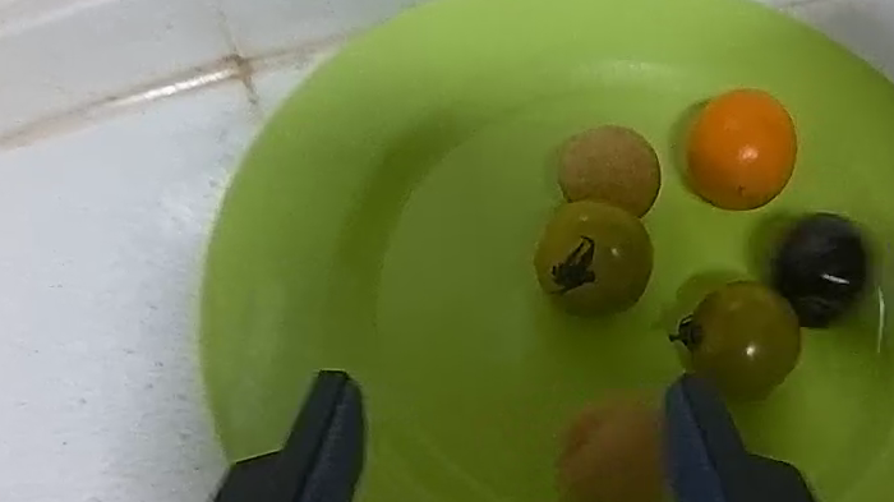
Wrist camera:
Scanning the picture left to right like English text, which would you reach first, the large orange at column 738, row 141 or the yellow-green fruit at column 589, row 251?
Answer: The yellow-green fruit.
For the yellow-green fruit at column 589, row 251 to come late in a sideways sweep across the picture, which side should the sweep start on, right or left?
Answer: Left.
